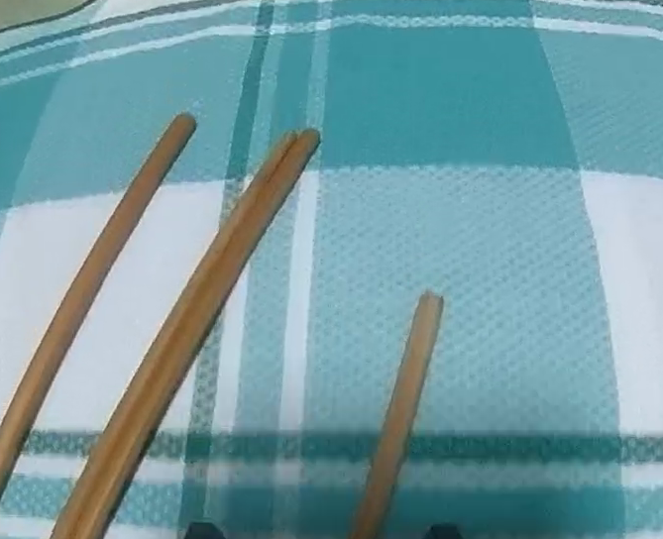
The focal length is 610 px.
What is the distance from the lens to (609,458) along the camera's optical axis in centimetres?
11.9

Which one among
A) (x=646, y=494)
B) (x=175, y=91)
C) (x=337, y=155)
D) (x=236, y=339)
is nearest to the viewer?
(x=646, y=494)

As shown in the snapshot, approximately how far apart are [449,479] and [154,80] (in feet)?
0.534

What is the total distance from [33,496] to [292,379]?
7.2cm

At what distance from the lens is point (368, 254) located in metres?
0.153

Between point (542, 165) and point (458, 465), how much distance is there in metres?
0.087

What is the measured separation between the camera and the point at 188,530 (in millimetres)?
115

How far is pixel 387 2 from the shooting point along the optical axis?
21.0 centimetres

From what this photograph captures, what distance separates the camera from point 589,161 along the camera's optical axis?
16.2 centimetres

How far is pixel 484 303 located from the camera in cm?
14.2

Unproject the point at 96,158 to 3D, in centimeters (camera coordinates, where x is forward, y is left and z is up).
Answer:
(18.6, 7.5, 3.8)

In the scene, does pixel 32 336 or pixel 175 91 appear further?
pixel 175 91

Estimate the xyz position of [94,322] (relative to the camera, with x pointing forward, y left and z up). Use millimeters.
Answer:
(154, 63, -13)

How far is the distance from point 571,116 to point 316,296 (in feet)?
0.316

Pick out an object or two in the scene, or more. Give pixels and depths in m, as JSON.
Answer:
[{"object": "single brown chopstick", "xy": [381, 495], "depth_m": 0.122}]

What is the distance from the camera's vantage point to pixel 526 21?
0.648ft

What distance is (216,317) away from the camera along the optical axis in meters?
0.149

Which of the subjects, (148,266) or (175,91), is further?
(175,91)
